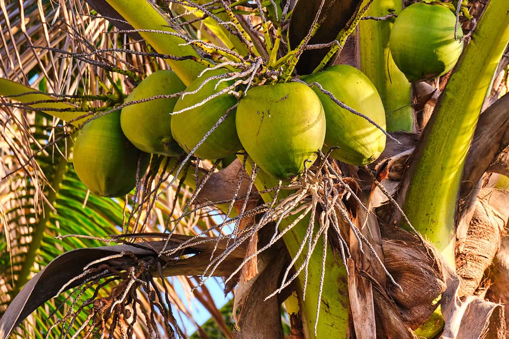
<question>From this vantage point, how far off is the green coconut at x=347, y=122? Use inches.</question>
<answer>73.5</answer>
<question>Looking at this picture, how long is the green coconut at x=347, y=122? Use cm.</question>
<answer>23.0</answer>
